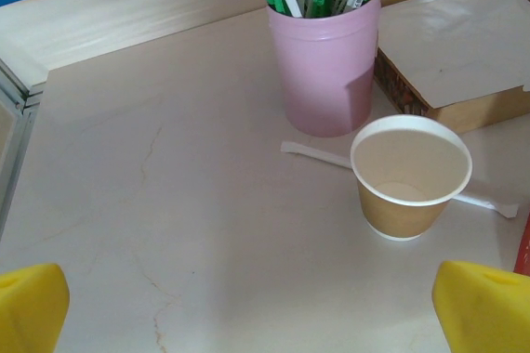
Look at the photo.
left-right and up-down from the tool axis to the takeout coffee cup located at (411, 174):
15.9 centimeters right; 10.5 centimeters down.
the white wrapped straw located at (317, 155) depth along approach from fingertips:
29.6 centimeters.
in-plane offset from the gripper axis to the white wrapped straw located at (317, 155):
7.9 centimeters right; 11.6 centimeters down.
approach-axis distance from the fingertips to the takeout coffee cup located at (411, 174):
23.6 centimeters.
